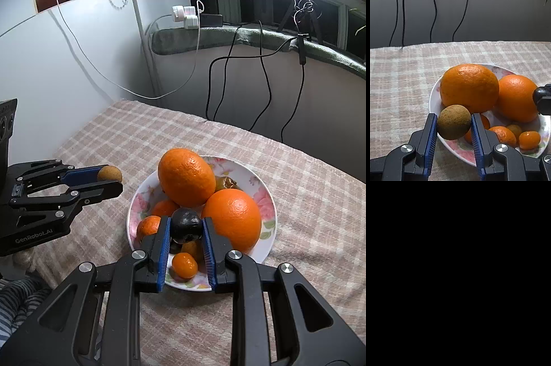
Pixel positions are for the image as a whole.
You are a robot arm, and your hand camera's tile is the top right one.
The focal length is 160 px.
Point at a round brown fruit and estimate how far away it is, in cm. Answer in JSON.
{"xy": [454, 122], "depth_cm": 10.7}
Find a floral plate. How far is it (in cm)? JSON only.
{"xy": [544, 130], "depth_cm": 19.1}
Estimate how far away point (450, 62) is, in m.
0.320
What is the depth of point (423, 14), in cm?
44.0
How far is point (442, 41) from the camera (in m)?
0.521
